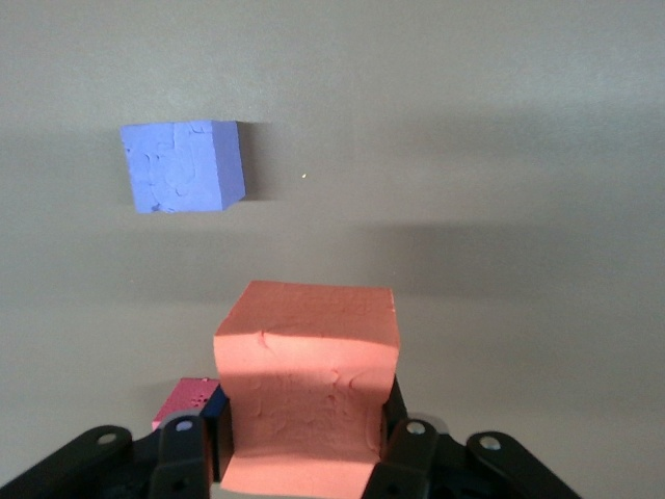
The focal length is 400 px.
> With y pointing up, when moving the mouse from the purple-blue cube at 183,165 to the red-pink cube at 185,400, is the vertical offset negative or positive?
Negative
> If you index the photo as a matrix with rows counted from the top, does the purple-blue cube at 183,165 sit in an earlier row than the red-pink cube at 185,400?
Yes
